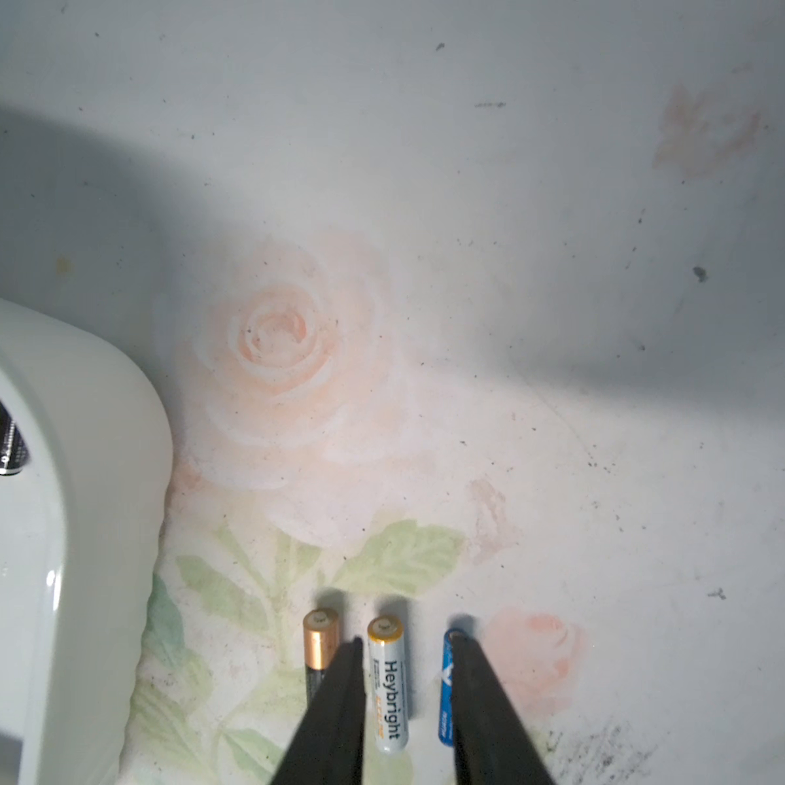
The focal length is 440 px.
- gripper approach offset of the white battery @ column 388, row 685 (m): 0.044
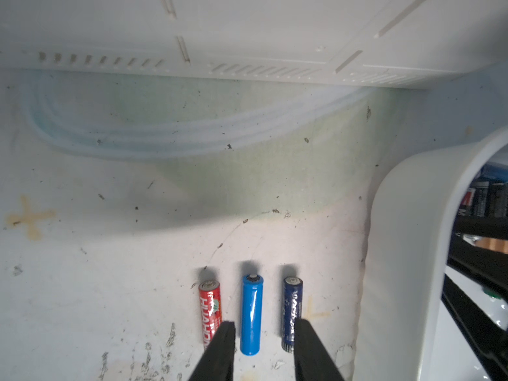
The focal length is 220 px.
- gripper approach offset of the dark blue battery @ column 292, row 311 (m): 0.037
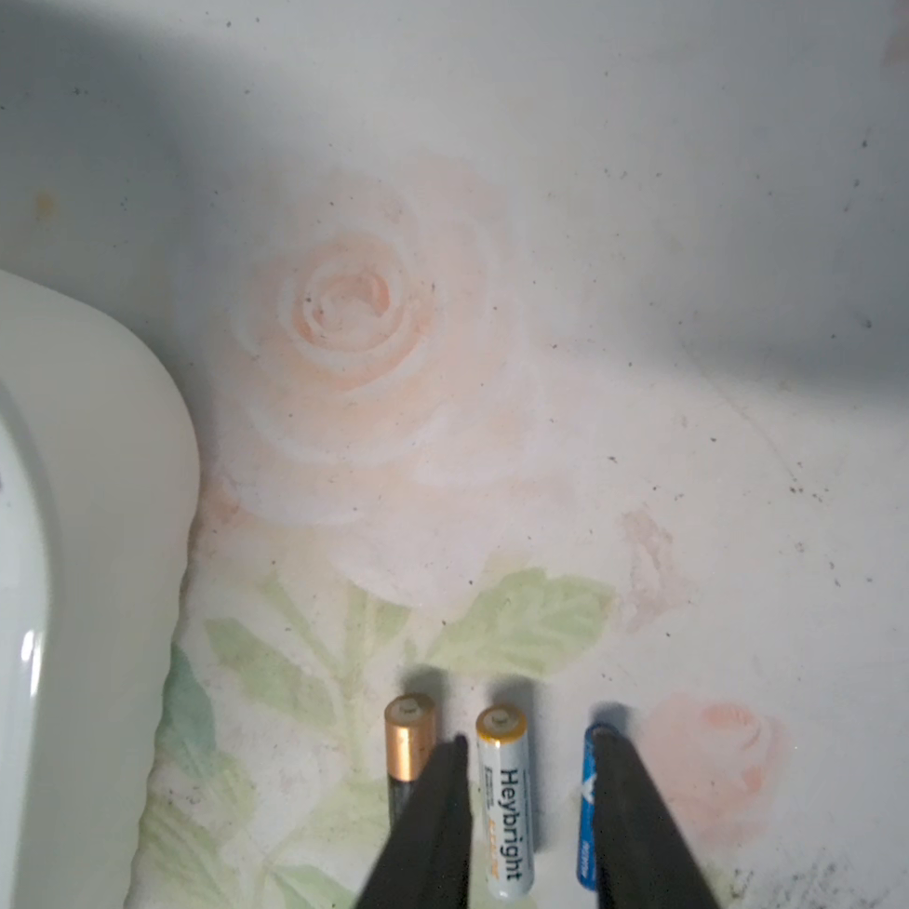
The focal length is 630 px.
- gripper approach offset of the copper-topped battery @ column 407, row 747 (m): 0.051
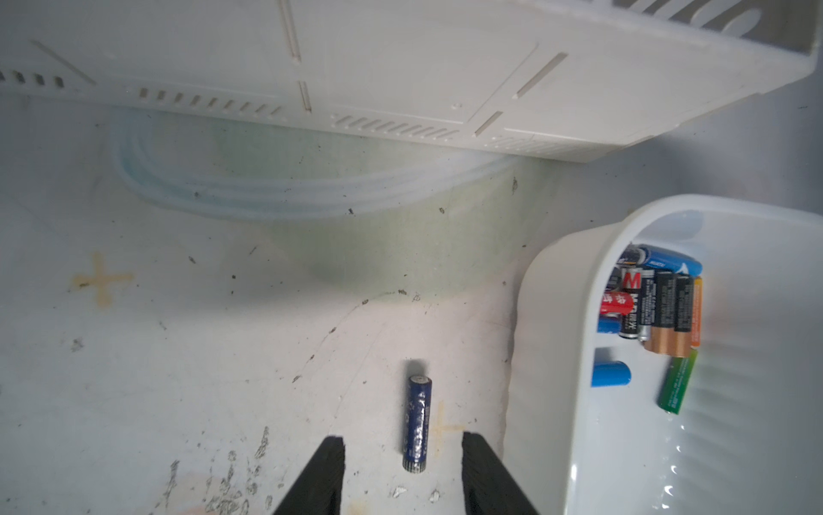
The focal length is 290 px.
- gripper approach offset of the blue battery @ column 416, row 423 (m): 0.042
